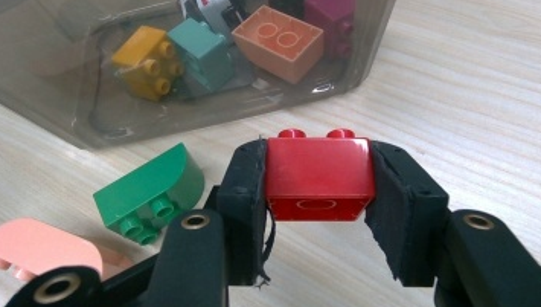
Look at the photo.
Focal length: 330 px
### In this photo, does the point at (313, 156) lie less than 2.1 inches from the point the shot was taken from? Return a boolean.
false

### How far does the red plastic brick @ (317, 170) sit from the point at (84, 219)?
roughly 6.0 inches

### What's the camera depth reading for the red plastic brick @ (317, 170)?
roughly 3.8 inches

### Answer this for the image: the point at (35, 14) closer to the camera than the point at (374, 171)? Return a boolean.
false

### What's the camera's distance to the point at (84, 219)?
roughly 7.5 inches

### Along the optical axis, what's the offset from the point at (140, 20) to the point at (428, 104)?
roughly 2.8 inches

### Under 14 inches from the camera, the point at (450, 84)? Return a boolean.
true

